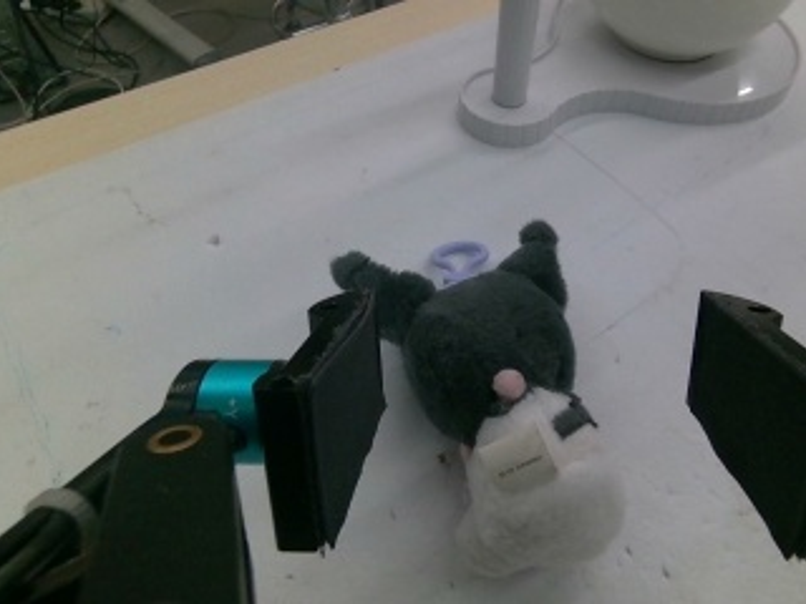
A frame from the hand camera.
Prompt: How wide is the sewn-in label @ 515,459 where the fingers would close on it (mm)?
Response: 16 millimeters

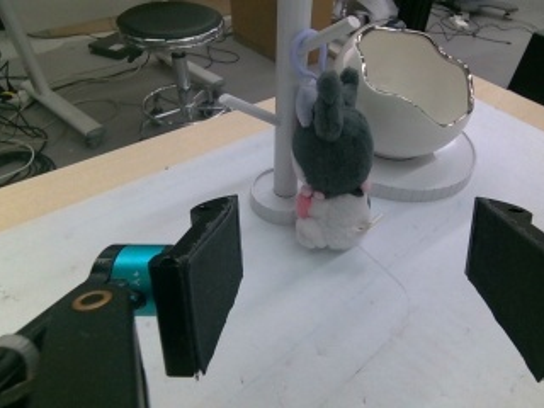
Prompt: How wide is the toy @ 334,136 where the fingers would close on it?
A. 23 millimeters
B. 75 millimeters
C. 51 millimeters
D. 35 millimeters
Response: C.

